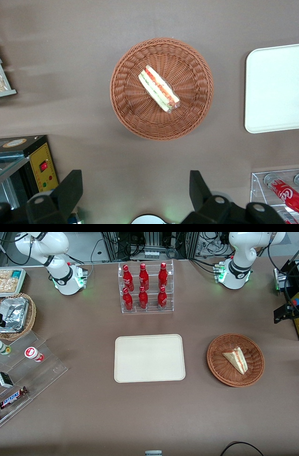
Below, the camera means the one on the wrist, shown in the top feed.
- What distance separates the cream tray located at (274, 88) from the camera? A rough figure will do.
- 22 in or so.
- Please estimate how far the cream tray located at (274, 88) lies from the black machine located at (27, 163). A rough figure will do.
- Roughly 30 in in a straight line.
- Assess if the sandwich located at (159, 88) is at a larger distance from the camera than the round reddish-brown basket located at (126, 112).
- No
- If you measured straight from the round reddish-brown basket located at (126, 112) to the sandwich located at (159, 88) with a ruler, what would you get? A rough figure will do.
- Approximately 6 in.
